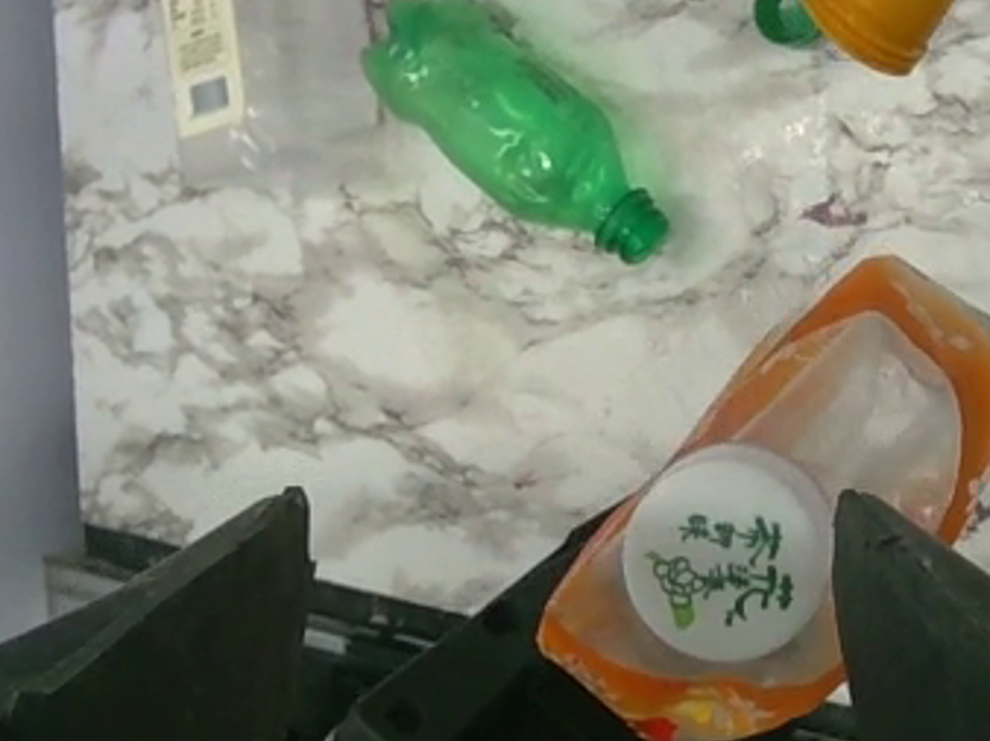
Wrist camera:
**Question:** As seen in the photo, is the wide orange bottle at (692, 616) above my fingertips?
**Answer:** No.

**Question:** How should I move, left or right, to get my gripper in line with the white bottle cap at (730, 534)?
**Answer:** Should be right.

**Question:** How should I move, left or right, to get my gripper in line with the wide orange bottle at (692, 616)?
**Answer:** Should be right.

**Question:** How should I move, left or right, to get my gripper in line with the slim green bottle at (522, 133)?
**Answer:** Should be left.

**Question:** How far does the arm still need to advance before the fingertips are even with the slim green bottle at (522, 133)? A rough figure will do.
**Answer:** Roughly 31 cm ahead of the tips.

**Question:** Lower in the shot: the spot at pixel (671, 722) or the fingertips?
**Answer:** The spot at pixel (671, 722) is lower in the shot.

